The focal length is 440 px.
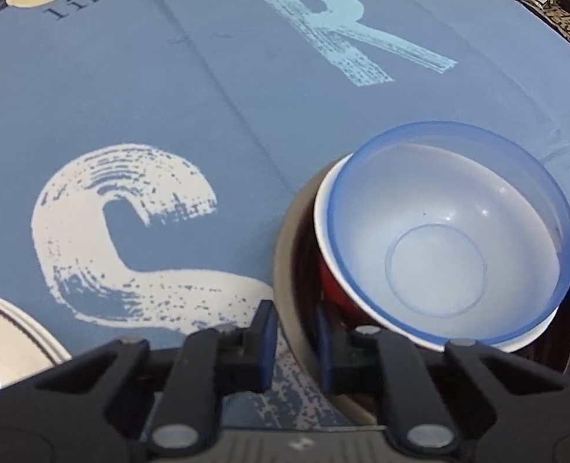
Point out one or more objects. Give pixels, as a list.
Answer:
- clear blue plastic bowl (437, 259)
- steel bowl (286, 236)

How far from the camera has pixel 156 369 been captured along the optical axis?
3.74 inches

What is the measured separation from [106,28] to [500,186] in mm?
323

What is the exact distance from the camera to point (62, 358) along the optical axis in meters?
0.13

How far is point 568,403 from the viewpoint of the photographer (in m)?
0.06

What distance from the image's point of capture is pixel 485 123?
0.986 feet

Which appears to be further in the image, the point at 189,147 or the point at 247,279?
the point at 189,147

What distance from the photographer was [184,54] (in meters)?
0.30

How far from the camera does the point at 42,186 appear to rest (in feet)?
0.73

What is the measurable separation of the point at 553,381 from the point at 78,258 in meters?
0.21

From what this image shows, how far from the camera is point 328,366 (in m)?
0.10

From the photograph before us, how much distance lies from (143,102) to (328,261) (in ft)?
0.62

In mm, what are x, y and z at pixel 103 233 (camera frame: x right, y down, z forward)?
(-94, 2, 213)

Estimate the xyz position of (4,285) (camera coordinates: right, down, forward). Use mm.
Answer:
(-144, 30, 188)

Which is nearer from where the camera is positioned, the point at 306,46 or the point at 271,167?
the point at 271,167

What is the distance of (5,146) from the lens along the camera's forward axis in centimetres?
23.6

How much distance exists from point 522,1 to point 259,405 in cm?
86.8
